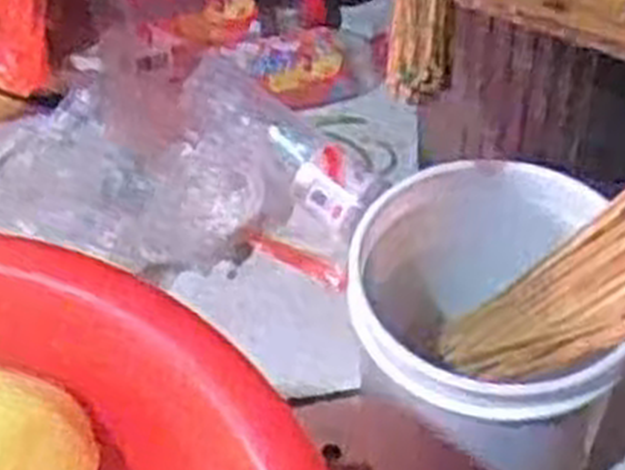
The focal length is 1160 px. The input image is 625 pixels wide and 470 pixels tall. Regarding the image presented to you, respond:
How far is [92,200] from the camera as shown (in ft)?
3.079

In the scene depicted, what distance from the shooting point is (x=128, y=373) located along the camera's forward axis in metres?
0.486

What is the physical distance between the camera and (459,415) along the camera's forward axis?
67.7 cm

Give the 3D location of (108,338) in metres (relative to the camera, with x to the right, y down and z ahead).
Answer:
(-0.081, 0.040, 0.483)

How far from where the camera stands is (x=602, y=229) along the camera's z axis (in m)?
0.735

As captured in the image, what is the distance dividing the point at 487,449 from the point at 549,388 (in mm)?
63

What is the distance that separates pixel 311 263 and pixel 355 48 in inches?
8.89

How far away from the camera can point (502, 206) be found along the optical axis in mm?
769

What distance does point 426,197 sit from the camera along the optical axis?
77.2 centimetres

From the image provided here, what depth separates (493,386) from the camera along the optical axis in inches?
26.10

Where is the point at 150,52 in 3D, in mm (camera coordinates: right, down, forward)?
(-142, -160, 1022)

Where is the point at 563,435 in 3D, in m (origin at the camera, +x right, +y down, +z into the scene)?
(0.151, 0.120, 0.703)

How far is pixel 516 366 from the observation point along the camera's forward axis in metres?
0.729

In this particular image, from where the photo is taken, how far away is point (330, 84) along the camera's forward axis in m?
1.027

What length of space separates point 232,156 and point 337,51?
0.153 meters
